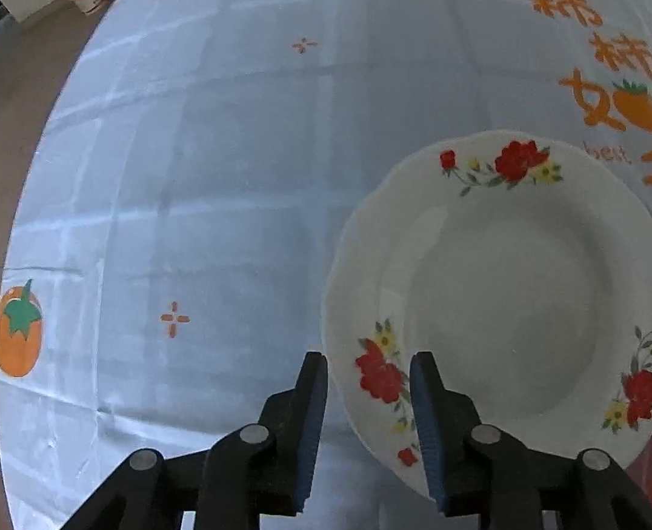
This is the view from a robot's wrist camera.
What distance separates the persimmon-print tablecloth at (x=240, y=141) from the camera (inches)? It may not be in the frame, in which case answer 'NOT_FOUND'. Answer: Close to 9.3 in.
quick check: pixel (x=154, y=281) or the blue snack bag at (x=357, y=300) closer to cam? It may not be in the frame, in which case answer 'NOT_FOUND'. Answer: NOT_FOUND
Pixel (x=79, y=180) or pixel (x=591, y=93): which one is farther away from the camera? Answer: Pixel (x=79, y=180) sits farther back.
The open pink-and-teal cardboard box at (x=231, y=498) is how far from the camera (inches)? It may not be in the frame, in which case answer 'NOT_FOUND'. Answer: NOT_FOUND
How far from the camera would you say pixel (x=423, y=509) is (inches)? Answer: 6.3 in from the camera.
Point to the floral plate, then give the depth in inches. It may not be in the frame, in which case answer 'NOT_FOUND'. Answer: (x=507, y=298), 6.7 in
